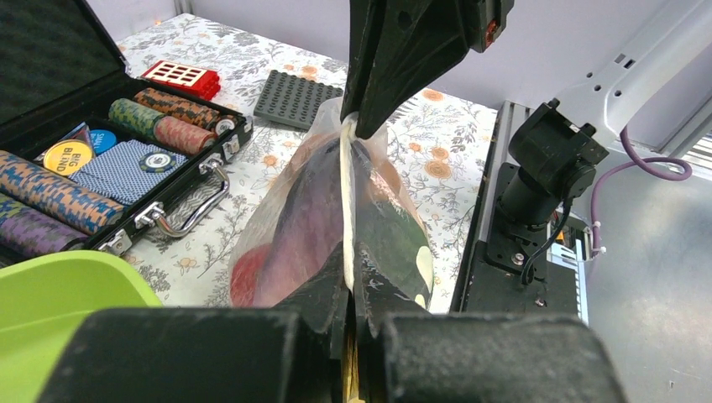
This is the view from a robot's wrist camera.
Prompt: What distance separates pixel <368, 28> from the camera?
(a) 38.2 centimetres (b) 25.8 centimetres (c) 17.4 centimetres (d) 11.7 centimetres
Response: c

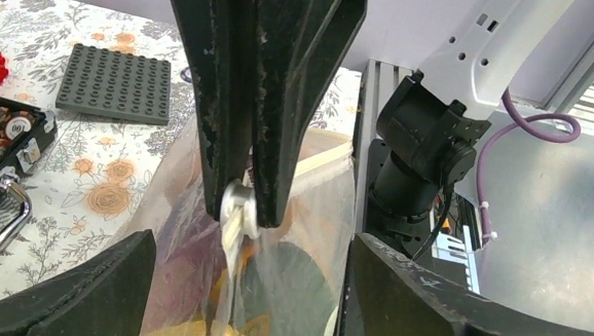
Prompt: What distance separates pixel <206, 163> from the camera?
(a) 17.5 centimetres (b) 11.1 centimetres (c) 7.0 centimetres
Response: b

